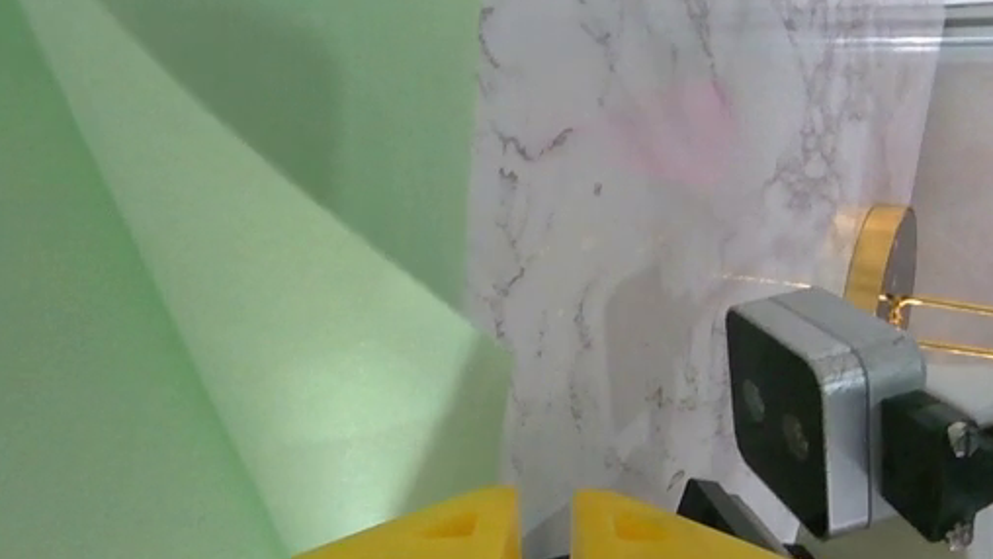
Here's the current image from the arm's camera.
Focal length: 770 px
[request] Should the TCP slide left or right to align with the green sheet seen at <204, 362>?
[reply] Left.
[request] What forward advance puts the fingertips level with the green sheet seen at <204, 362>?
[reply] Approximately 2.2 centimetres.
